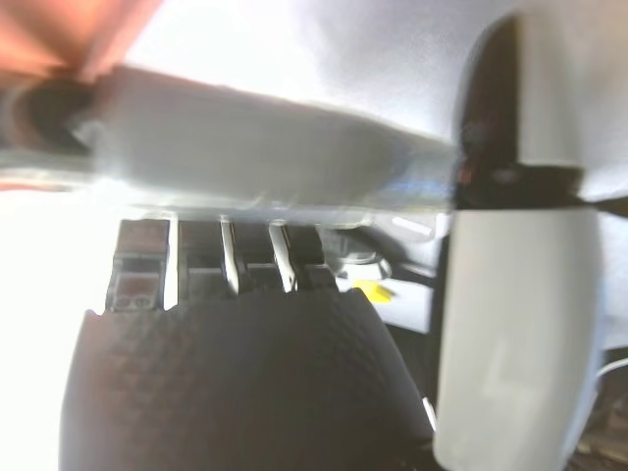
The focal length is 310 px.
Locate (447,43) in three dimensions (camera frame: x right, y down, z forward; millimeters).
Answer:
(55, -87, 126)

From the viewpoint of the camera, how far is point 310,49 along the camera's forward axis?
0.149m

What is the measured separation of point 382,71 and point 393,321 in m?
0.627

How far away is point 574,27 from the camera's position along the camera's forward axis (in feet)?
0.345

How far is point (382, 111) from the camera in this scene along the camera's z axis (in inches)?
6.74

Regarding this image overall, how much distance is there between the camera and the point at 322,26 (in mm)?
136

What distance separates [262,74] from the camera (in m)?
0.172

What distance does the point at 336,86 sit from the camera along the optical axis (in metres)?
0.165

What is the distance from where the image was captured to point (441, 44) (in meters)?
0.127

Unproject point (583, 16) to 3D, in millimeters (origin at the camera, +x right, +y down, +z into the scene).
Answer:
(94, -83, 101)

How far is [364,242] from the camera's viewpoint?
307 mm

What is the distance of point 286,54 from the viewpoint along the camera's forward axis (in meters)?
0.156

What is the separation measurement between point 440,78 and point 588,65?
0.057m

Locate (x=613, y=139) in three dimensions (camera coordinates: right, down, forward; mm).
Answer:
(140, -53, 138)
